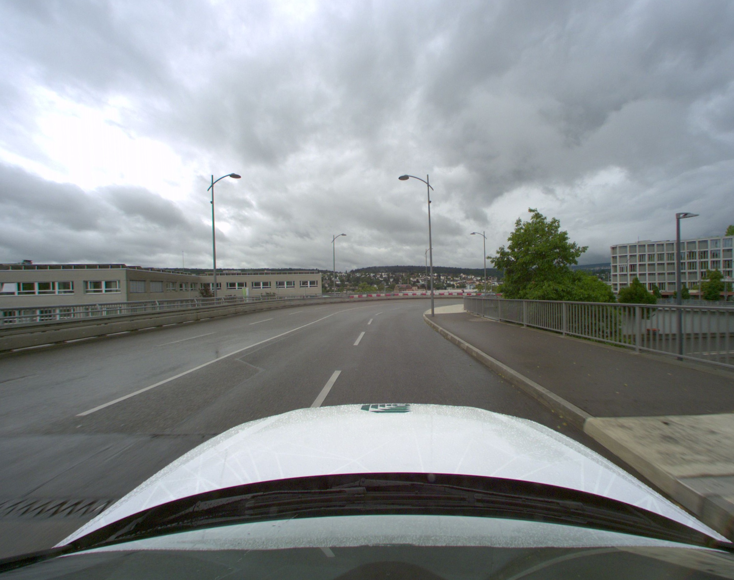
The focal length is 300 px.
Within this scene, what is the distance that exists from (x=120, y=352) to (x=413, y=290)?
44.0 m

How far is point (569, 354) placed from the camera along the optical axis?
601 cm

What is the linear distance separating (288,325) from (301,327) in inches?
36.3

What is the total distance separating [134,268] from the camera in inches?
1759

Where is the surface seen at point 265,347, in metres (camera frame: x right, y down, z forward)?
(-2.79, 1.57, 8.52)

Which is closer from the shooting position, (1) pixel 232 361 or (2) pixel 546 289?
(1) pixel 232 361

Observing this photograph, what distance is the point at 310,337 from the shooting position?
1062 centimetres

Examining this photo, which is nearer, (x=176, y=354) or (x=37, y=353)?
(x=176, y=354)

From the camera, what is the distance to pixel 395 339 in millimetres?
9793

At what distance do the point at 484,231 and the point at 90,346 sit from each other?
35.2 metres

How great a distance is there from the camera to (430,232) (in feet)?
59.5

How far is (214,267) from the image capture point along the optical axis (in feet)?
62.3

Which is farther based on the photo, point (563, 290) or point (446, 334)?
point (563, 290)

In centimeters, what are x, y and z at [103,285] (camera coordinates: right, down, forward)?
(-3263, -52, 3917)

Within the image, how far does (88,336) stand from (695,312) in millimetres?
62749

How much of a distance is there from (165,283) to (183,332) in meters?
44.6

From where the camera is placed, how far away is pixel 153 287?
152ft

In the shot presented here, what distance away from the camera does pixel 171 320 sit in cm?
1459

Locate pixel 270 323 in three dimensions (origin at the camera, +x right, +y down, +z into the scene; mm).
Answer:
(-4933, 1717, 15878)

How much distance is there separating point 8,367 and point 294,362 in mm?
6457

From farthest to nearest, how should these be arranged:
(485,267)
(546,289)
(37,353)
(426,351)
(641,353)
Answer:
(485,267)
(546,289)
(37,353)
(426,351)
(641,353)

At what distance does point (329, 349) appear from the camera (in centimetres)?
815

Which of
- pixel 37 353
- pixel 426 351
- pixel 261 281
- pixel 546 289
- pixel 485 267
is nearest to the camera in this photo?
pixel 426 351
